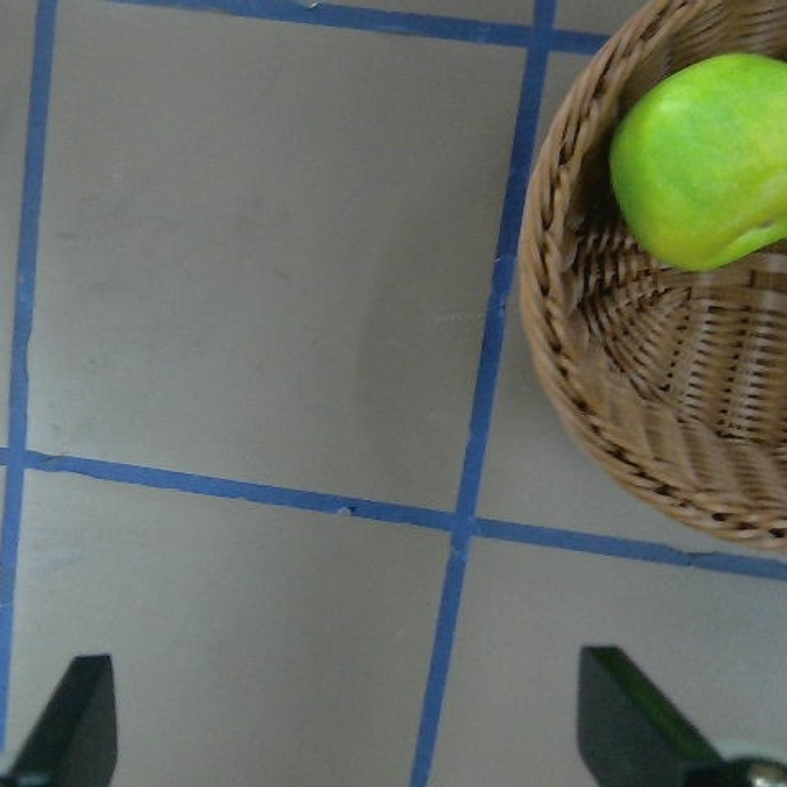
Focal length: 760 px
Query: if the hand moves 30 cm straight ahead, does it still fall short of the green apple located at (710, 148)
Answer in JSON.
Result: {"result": false}
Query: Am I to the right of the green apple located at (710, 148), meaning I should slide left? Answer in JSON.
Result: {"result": false}
